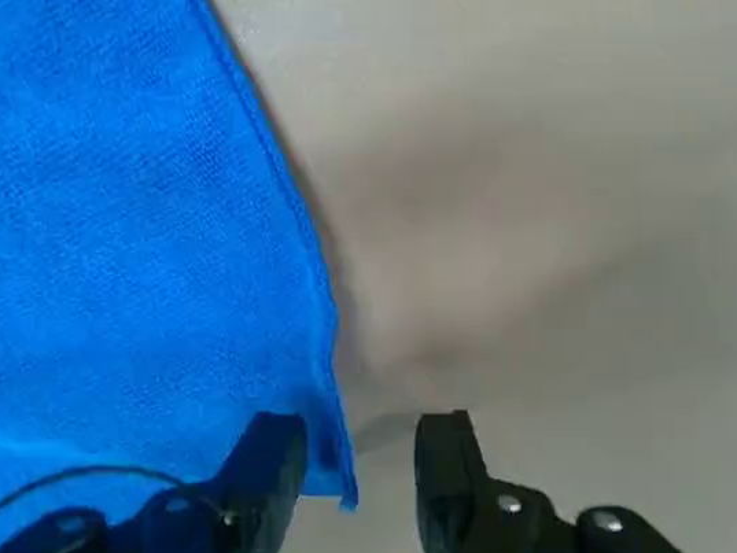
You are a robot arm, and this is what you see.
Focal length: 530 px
I'm wondering how far the spot at pixel x=47, y=281 is from the spot at pixel x=671, y=331. [millimeters]
Answer: roughly 199 millimetres
How far from the blue towel seen at x=118, y=250 is the spot at pixel x=81, y=308 (millimeters)?
Answer: About 25 millimetres, straight-line.
Distance of the spot at pixel x=590, y=201 from the lens (millimeters)?
Answer: Roughly 152 millimetres.
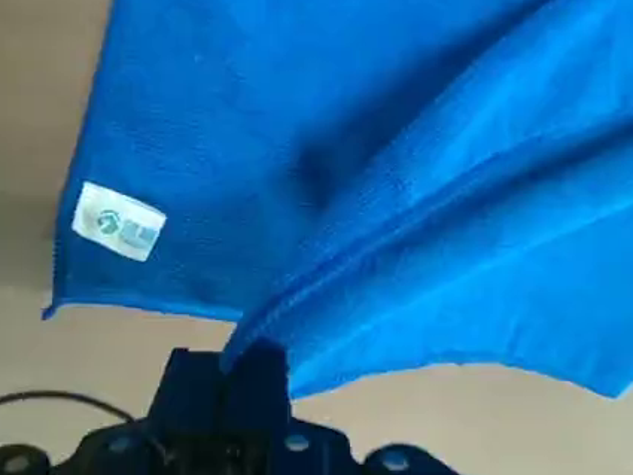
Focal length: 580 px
I'm wondering how far the towel seen at x=410, y=87 is from the spot at pixel x=139, y=128. [millimeters]
Answer: roughly 110 millimetres
How far from the spot at pixel x=0, y=8 is the spot at pixel x=30, y=188 (millimeters)?
Answer: About 66 millimetres, straight-line.
Distance of the towel seen at x=410, y=87 from the lens (millimeters)?
Answer: Roughly 236 millimetres.
